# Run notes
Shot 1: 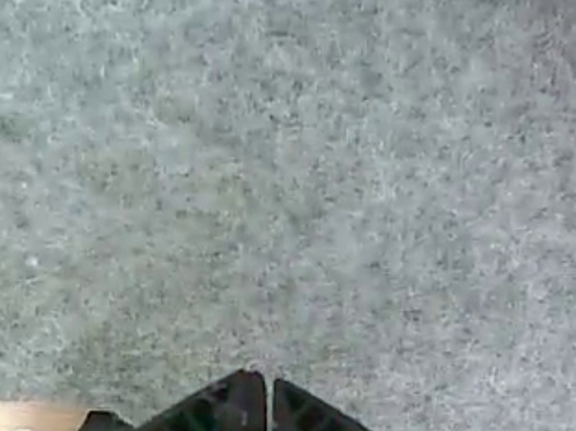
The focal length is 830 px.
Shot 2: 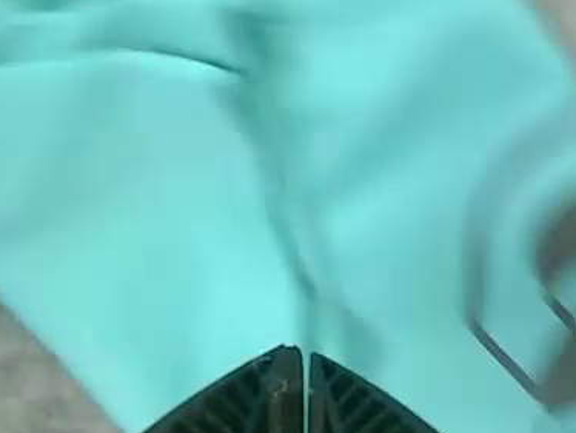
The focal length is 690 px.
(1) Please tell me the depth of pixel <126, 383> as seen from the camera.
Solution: 7.0 inches
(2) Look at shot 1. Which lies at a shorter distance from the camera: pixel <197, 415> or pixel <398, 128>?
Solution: Pixel <197, 415>
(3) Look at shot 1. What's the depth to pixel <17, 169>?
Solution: 8.3 inches
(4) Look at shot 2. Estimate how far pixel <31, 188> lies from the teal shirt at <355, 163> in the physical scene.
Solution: 2.9 inches
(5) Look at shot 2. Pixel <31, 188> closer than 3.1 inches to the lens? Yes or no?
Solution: No
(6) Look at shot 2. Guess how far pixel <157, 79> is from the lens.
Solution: 6.1 inches
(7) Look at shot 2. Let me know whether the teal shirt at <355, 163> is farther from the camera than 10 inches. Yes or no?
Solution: No
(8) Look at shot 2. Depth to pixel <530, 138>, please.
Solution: 6.5 inches
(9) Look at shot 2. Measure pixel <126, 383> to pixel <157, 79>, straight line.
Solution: 3.0 inches
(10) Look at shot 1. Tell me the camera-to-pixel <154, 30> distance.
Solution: 7.9 inches
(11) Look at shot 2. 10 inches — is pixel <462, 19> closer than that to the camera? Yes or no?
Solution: Yes
